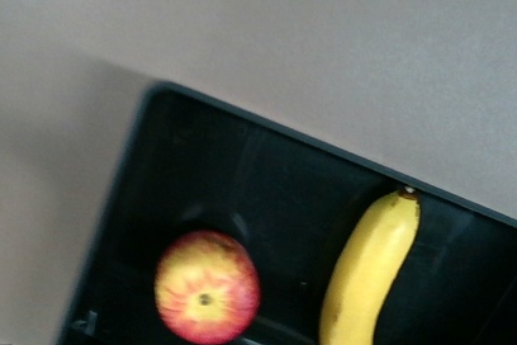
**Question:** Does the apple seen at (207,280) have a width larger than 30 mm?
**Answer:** yes

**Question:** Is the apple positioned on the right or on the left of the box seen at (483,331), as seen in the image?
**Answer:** left

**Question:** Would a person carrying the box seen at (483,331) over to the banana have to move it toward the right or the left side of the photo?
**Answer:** left

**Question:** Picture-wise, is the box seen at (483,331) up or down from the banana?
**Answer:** down

